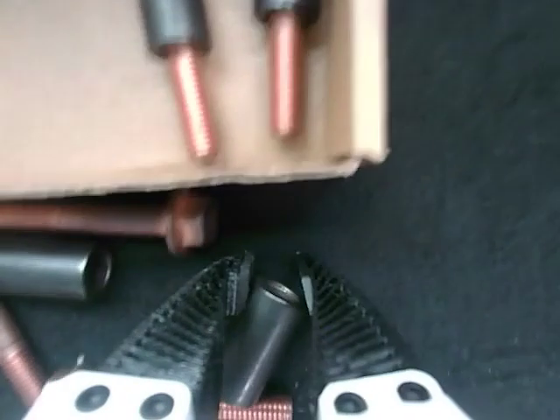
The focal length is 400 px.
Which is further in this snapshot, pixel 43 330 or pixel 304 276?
pixel 43 330

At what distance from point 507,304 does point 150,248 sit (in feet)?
0.365

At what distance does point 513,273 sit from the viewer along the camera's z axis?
11.7cm

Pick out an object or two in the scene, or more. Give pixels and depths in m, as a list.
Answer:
- bolt (105, 220): 0.113 m
- empty sleeve (47, 271): 0.111 m

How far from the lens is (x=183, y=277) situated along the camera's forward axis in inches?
5.10

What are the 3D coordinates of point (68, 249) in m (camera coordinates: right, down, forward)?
(-0.059, 0.013, 0.114)

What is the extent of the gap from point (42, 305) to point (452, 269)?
13.5cm

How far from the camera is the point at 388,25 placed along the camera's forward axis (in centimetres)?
11.6

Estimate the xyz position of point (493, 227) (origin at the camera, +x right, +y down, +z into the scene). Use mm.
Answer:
(63, 7, 117)

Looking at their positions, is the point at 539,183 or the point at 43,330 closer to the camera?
the point at 539,183

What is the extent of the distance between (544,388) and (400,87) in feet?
0.329

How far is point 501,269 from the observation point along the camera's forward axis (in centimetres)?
11.8

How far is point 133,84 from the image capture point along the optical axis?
0.124m

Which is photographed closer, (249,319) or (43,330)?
(249,319)

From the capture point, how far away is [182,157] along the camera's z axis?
0.124 meters

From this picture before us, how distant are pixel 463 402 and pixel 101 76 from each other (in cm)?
15.1

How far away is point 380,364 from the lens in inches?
3.44

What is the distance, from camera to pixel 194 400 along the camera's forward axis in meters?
0.078
